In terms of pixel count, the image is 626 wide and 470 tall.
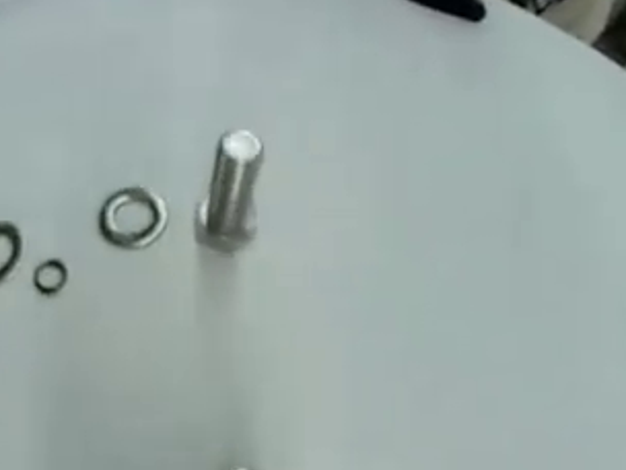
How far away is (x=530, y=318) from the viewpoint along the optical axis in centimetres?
25.9

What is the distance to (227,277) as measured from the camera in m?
0.212

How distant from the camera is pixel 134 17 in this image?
0.949ft

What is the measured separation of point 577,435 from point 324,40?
0.338 meters

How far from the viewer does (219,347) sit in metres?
0.194

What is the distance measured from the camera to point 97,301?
7.38 inches

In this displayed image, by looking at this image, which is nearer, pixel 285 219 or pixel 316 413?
pixel 316 413

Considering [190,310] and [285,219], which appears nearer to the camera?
[190,310]

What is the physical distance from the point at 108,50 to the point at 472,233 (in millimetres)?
274

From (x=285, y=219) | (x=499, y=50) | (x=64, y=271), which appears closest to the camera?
(x=64, y=271)

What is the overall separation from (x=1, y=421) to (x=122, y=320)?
0.077m

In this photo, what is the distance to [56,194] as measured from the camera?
20.7 centimetres

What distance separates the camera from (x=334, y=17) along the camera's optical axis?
34.6cm

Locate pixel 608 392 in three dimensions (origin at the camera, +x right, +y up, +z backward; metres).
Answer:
(0.227, -0.101, -0.259)

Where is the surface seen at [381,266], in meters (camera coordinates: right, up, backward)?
(0.038, -0.017, -0.240)

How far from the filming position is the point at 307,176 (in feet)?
0.833

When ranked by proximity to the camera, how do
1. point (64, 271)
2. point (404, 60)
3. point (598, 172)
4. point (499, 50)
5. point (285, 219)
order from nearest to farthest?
point (64, 271) < point (285, 219) < point (404, 60) < point (598, 172) < point (499, 50)

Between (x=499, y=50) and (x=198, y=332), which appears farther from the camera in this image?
(x=499, y=50)

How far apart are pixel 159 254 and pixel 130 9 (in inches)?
8.70

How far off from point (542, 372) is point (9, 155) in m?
0.352

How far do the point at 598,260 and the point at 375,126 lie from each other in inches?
8.47

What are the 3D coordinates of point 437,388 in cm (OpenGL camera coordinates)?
(6.8, -7.8, -21.7)

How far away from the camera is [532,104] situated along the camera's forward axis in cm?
38.0
